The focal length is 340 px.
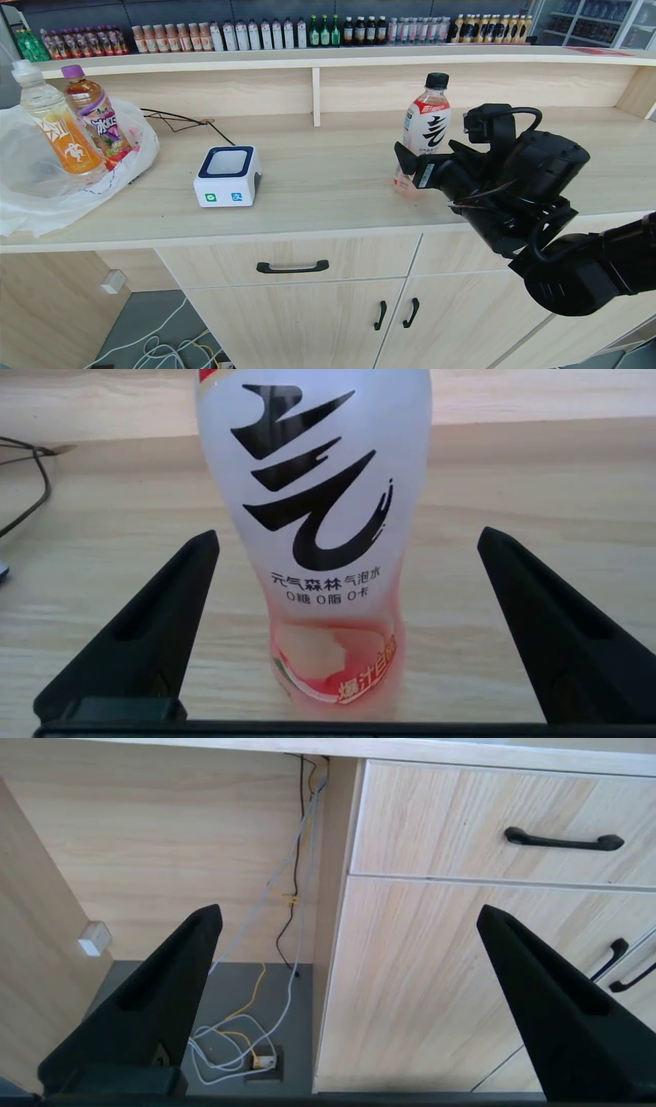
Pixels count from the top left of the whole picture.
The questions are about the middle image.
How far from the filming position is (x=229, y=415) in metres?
0.074

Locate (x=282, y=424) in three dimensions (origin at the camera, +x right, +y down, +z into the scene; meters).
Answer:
(-0.009, -0.027, 0.071)

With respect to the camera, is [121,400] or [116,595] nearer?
[116,595]

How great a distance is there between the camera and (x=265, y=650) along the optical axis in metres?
0.191

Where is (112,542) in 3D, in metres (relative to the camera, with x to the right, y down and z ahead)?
(-0.193, -0.010, 0.304)

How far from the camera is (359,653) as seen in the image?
12.5cm

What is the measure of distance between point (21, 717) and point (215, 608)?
0.355 feet

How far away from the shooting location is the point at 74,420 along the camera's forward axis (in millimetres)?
525

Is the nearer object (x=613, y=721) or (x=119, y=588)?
(x=613, y=721)

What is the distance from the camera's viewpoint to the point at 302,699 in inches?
5.54

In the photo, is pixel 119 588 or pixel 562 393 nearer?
pixel 119 588

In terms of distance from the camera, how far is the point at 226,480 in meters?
0.085

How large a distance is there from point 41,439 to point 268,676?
0.628 meters

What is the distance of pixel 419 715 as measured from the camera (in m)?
0.154

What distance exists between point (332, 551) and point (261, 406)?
0.039 meters

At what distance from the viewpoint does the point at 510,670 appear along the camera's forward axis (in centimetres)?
16.5

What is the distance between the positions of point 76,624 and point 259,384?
0.760ft
